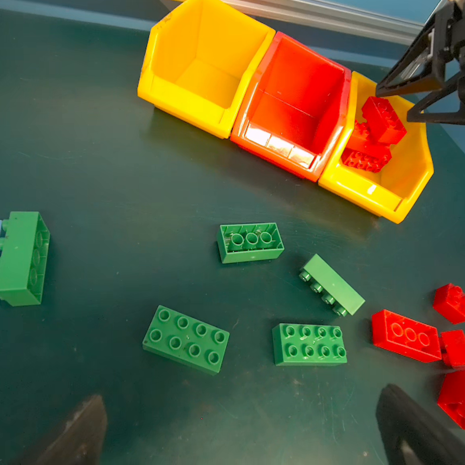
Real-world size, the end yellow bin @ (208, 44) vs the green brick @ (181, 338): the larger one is the end yellow bin.
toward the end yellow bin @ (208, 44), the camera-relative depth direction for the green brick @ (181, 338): farther
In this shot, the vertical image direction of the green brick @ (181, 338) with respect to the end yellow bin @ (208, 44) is down.
